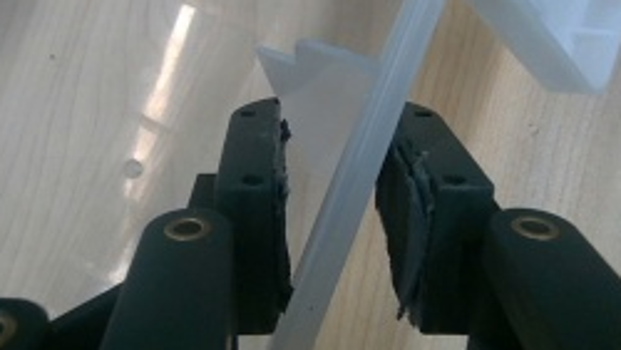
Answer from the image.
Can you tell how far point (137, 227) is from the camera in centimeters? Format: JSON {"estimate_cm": 17.2}
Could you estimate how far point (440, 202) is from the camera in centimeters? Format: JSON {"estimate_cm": 8.1}
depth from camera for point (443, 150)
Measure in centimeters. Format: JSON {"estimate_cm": 9.1}
